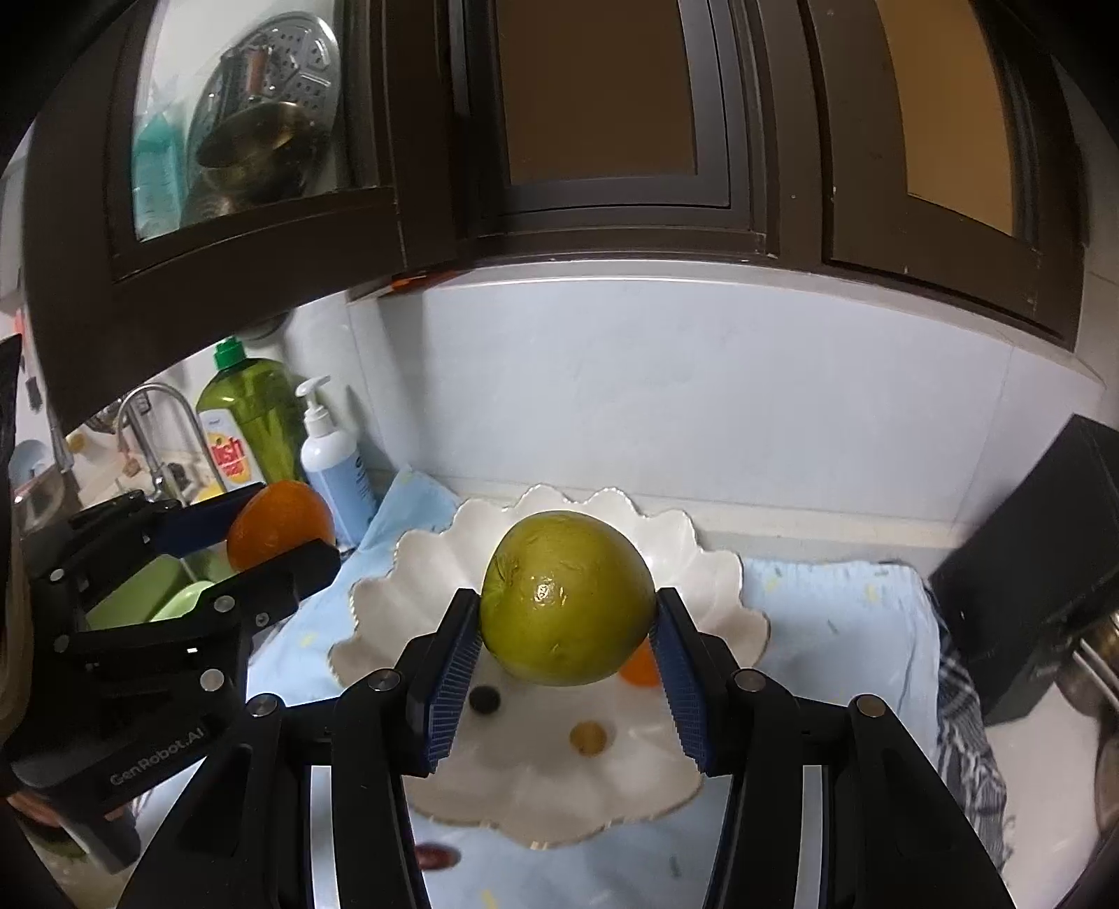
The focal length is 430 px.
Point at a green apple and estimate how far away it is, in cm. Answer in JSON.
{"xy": [567, 596], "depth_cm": 9.4}
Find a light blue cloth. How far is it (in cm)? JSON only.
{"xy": [840, 616], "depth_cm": 28.7}
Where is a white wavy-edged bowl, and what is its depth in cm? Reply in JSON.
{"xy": [728, 581], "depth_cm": 28.1}
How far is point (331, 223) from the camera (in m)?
0.22
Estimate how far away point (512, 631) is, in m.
0.10
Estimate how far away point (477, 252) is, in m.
0.37
